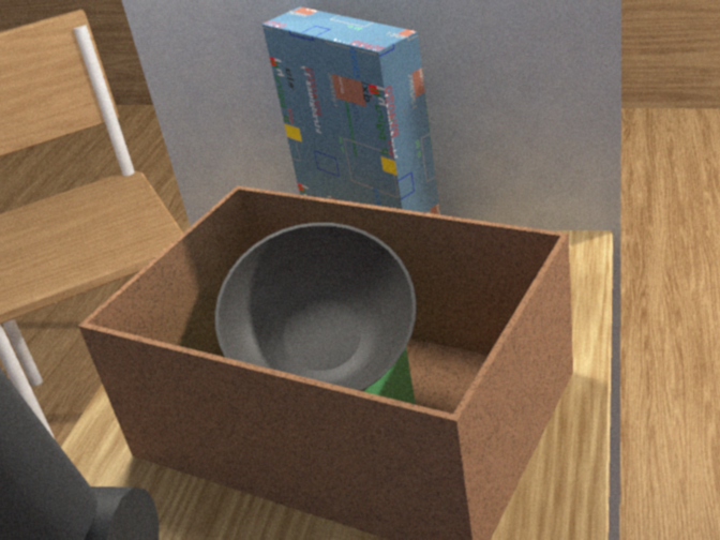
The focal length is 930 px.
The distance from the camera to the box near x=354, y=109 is 1001 millimetres.
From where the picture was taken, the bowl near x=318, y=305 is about 937 millimetres away.
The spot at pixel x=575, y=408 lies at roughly 913 millimetres from the camera.
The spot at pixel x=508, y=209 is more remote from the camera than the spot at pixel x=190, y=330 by 173 millimetres.
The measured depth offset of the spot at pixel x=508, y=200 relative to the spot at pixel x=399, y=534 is 360 millimetres.
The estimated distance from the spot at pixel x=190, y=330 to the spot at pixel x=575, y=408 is 409 millimetres.
